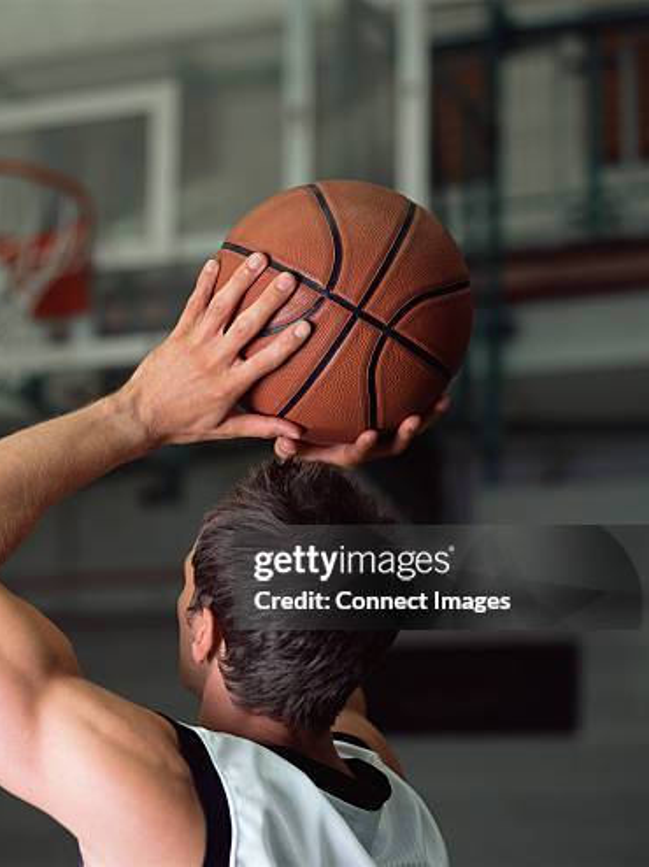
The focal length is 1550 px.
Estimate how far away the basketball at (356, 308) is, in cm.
169.8
